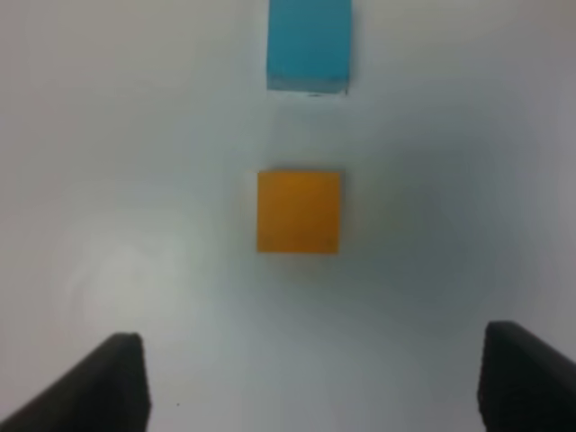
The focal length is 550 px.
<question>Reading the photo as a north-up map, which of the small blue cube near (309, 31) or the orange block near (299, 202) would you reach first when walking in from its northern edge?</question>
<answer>the small blue cube</answer>
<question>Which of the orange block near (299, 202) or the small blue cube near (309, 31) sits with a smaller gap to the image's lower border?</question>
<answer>the orange block</answer>
